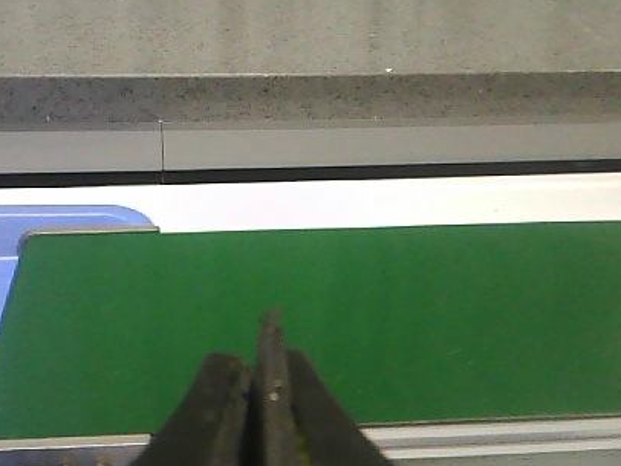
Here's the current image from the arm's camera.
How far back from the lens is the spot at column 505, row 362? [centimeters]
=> About 36.1 cm.
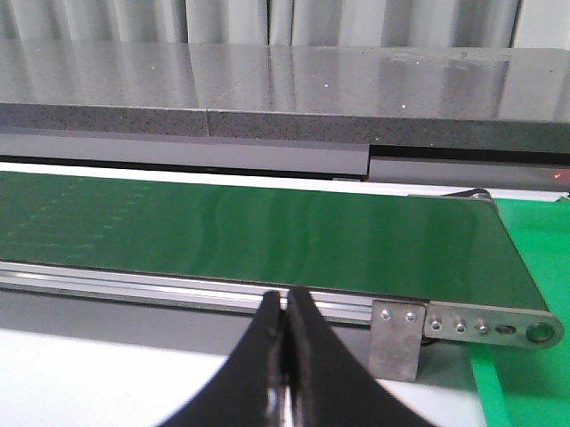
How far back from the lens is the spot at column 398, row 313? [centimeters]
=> About 29.1 cm.
